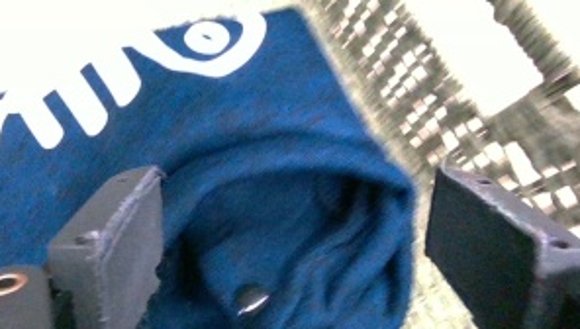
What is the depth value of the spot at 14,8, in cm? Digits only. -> 23.0
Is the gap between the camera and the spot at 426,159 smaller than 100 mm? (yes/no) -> No.
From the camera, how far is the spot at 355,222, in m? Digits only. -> 0.178
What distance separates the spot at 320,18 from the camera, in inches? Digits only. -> 10.3
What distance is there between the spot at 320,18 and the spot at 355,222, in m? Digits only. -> 0.141
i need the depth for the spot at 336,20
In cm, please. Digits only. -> 25.9
